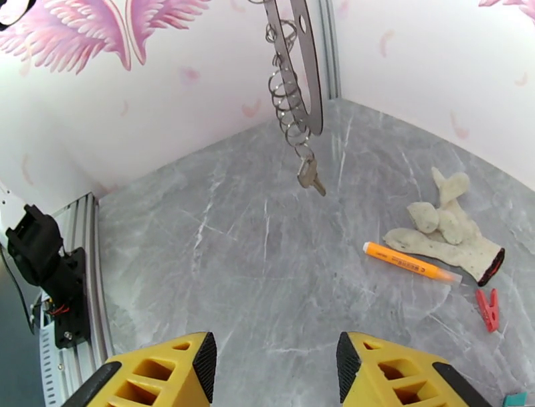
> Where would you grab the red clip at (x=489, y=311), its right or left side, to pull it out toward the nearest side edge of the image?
right
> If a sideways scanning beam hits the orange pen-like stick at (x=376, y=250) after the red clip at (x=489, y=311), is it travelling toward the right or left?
left
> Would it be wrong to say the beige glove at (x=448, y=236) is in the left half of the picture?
yes
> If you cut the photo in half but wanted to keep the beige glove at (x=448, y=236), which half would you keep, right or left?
right
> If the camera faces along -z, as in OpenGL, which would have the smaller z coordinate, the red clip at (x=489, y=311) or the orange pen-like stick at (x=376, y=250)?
the orange pen-like stick
